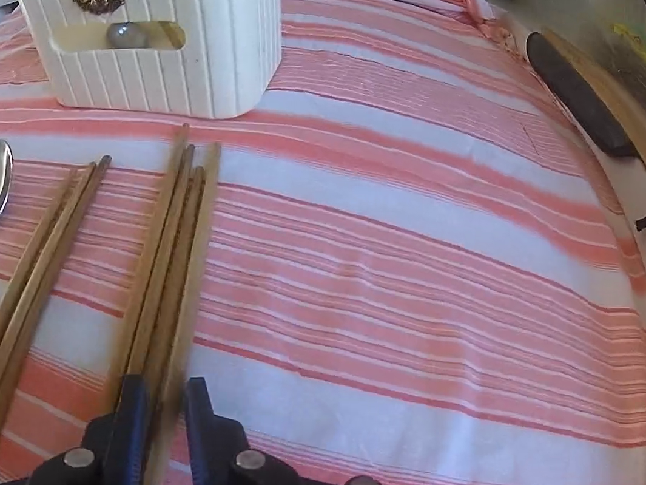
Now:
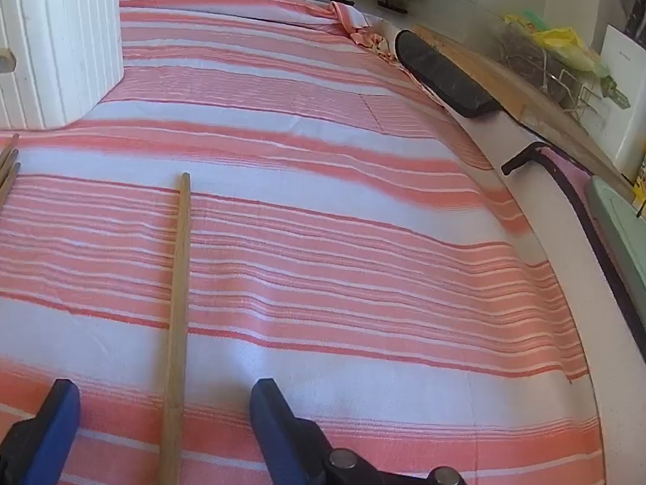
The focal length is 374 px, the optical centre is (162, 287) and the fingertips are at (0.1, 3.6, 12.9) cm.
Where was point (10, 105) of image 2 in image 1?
[171, 87]
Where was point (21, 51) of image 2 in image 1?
[193, 26]
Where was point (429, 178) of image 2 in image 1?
[580, 227]
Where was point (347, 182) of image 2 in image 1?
[521, 227]
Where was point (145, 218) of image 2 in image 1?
[361, 258]
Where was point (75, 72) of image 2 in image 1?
[252, 55]
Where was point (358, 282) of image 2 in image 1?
[535, 348]
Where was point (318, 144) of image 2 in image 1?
[496, 176]
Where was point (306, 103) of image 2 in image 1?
[473, 119]
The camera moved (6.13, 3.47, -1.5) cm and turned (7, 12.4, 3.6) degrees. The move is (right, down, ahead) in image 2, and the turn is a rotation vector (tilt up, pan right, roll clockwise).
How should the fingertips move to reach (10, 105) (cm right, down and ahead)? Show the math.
In image 1: (171, 87)
Lens distortion: too large to triangulate
Depth ≈ 22.6 cm
Right of the camera ≈ -10.8 cm
Down from the camera ≈ -12.8 cm
From the fingertips = (right, down, depth) - fingertips = (-10.8, -12.8, 22.6) - (0.1, 3.6, 12.9) = (-10.9, -16.4, 9.7) cm
Between the fingers? no
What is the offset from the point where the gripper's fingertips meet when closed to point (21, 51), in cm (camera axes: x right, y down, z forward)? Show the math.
In image 1: (193, 26)
Lens distortion: too large to triangulate
Depth ≈ 19.1 cm
Right of the camera ≈ -9.0 cm
Down from the camera ≈ -15.0 cm
From the fingertips = (right, down, depth) - fingertips = (-9.0, -15.0, 19.1) - (0.1, 3.6, 12.9) = (-9.1, -18.6, 6.2) cm
Between the fingers? no
